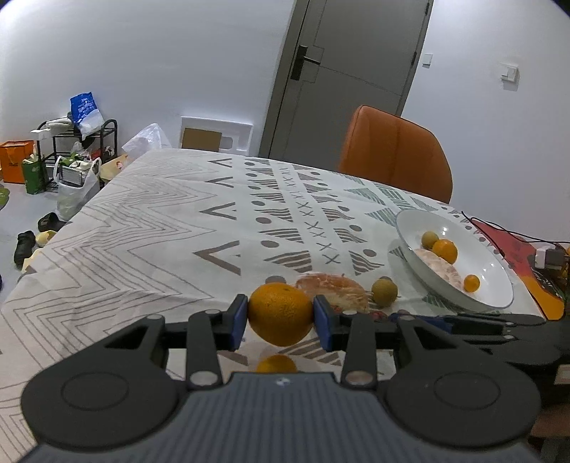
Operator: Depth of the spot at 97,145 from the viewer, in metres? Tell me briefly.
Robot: The spot at 97,145 is at a depth of 1.37 metres.
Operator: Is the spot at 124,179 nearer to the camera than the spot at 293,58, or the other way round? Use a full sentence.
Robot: In the comparison between the spot at 293,58 and the spot at 124,179, the closer to the camera is the spot at 124,179.
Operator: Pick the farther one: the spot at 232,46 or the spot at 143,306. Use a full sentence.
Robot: Ranking the spot at 232,46 and the spot at 143,306 by depth, the farther comes out as the spot at 232,46.
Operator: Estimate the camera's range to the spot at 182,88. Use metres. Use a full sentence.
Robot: Measured from the camera, the spot at 182,88 is 1.36 metres away.
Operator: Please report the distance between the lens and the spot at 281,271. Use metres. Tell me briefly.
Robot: The scene depth at the spot at 281,271 is 0.24 metres.
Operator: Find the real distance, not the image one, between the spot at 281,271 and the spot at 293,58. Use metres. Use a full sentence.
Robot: The vector from the spot at 281,271 to the spot at 293,58 has a length of 1.56 metres.
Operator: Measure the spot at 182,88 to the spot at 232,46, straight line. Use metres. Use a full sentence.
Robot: The 3D distance between the spot at 182,88 and the spot at 232,46 comes to 0.40 metres.
